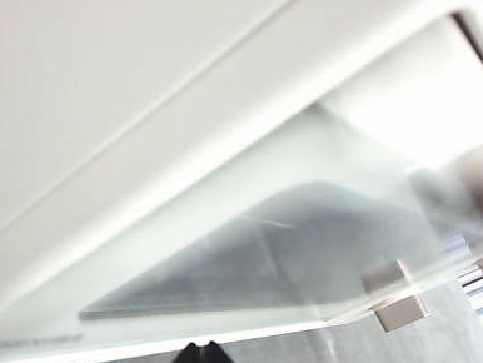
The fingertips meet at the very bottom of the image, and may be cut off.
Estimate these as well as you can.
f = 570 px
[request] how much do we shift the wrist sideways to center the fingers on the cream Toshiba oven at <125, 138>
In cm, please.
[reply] Left by 1.5 cm.
